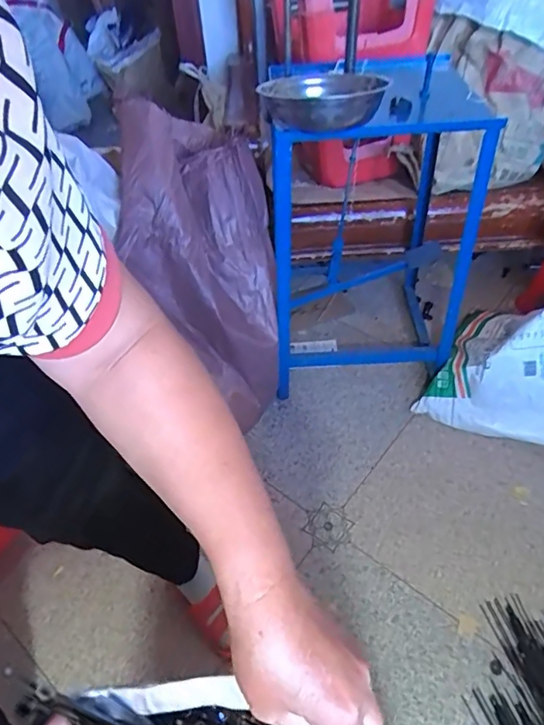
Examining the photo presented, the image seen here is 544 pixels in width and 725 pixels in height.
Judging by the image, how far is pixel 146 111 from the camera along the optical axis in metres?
1.00

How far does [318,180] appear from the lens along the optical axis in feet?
5.66

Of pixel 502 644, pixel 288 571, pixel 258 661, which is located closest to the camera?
pixel 258 661

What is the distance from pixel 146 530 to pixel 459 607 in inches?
25.00

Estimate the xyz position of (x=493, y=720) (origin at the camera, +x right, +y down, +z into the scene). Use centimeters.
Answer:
(38.6, 62.5, 86.6)

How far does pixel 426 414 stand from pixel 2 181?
127.0 cm

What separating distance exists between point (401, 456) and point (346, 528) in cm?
23.9

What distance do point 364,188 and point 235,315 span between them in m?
0.79

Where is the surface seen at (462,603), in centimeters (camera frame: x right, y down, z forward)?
(38.1, 48.4, 99.5)

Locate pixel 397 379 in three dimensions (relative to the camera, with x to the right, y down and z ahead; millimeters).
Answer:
(364, 48, 1435)

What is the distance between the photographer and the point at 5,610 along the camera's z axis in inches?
40.17

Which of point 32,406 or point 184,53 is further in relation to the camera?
point 184,53

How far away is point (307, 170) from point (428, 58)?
2.449 ft

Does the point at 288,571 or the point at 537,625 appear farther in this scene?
the point at 537,625

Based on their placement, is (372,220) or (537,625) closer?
(537,625)

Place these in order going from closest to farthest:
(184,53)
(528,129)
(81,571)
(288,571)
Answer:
(288,571)
(81,571)
(528,129)
(184,53)

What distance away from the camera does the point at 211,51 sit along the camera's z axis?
180.4 centimetres

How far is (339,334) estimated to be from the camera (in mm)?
1576

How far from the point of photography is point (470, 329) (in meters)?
1.39

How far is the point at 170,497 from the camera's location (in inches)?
12.74

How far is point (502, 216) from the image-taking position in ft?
4.89

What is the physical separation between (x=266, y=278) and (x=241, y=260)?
0.233ft

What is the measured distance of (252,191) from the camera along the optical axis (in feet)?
3.62
